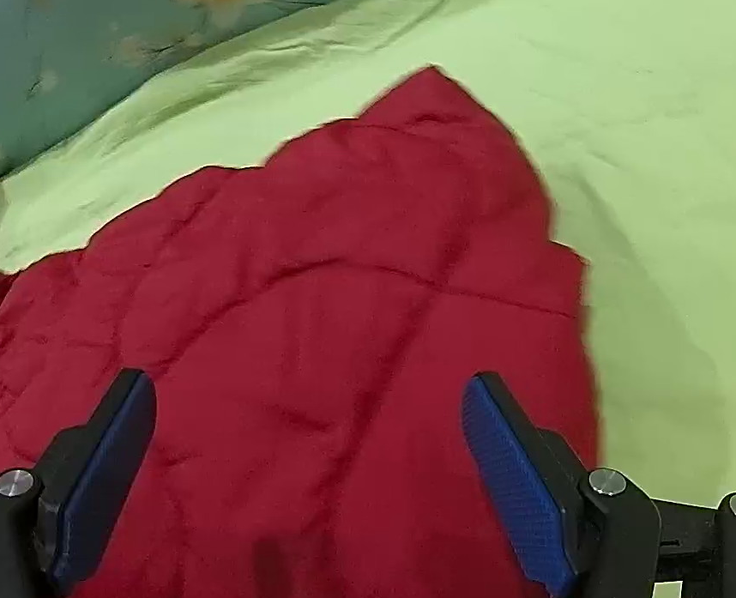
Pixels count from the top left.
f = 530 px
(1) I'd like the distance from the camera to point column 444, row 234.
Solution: 220 mm
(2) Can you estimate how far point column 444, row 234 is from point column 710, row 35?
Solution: 301 mm
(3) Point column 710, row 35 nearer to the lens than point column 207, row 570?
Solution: no
